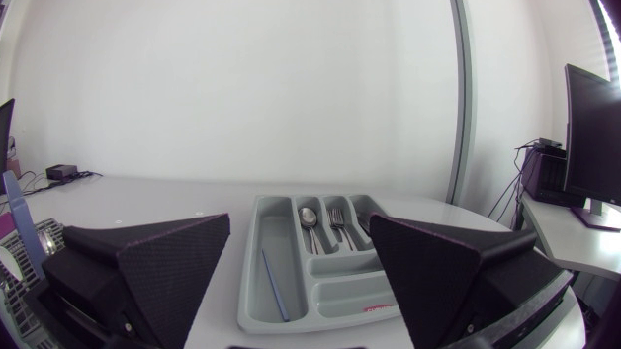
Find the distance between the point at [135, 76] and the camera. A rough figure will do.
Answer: 0.65 m
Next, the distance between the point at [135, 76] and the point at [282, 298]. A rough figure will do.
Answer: 0.96 m
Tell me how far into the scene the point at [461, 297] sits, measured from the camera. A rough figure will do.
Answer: 0.04 m
